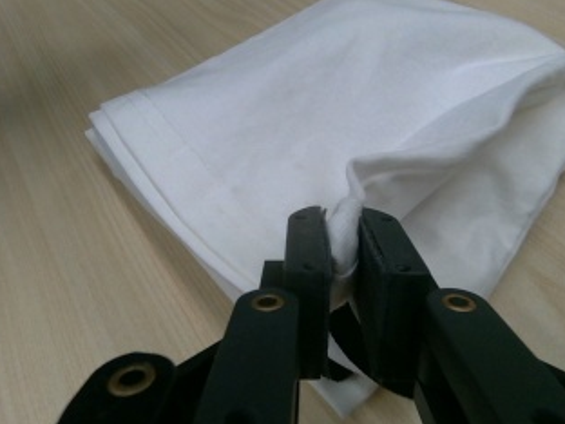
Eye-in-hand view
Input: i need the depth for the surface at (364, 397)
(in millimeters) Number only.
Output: 107
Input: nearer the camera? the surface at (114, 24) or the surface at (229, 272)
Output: surface at (229, 272)
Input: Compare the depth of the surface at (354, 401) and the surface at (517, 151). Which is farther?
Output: surface at (517, 151)
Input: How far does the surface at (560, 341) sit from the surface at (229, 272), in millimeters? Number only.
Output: 112
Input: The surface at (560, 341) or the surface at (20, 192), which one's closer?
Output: surface at (560, 341)
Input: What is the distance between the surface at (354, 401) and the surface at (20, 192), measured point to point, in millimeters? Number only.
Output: 194
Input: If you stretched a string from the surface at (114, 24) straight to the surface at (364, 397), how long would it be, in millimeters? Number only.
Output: 287
